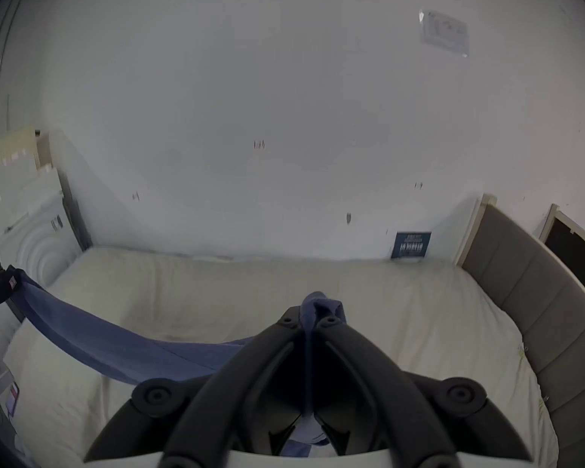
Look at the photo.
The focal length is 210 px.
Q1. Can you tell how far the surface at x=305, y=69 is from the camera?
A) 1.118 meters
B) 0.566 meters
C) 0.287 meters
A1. B

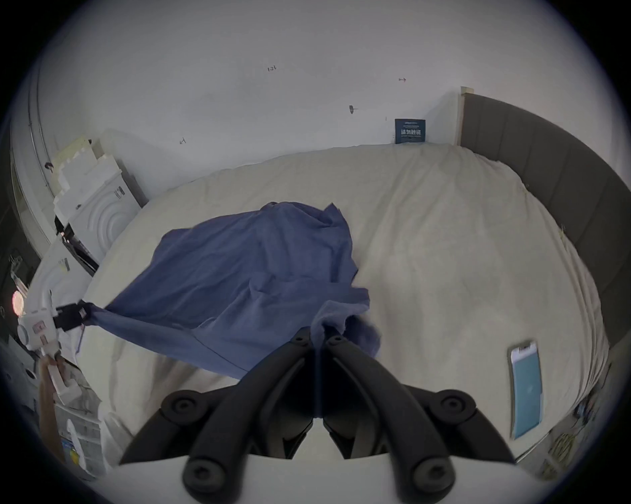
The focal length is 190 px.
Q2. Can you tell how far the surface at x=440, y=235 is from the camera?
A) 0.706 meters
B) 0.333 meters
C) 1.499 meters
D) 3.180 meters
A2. B

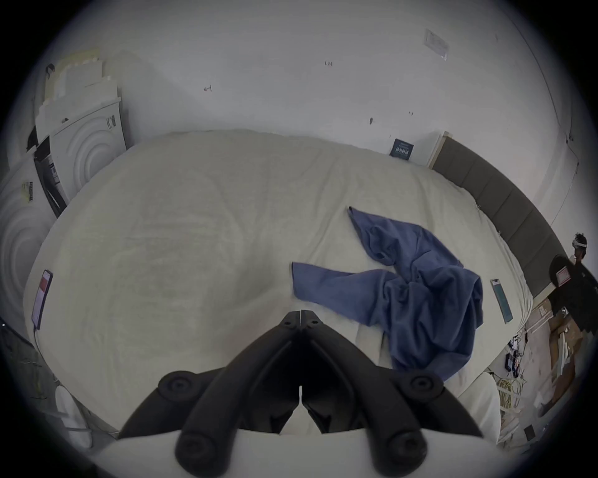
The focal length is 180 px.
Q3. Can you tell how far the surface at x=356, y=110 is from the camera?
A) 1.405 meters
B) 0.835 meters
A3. B

